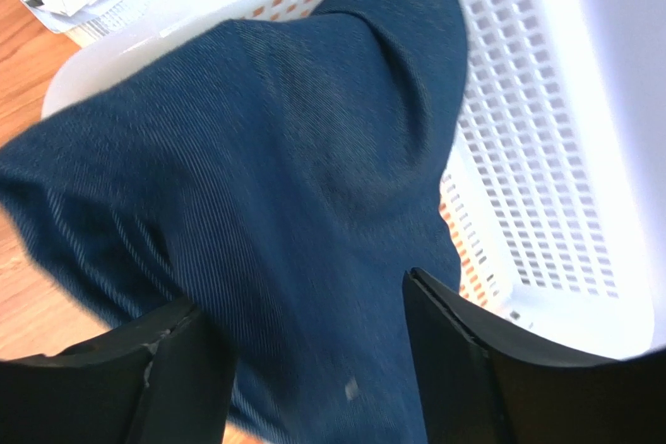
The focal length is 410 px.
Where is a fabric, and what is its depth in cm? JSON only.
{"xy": [228, 185], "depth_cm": 11.4}
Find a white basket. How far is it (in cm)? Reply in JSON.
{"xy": [560, 193], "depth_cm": 29.1}
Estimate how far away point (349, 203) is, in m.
0.170
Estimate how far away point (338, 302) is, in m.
0.155
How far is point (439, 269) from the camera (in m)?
0.222
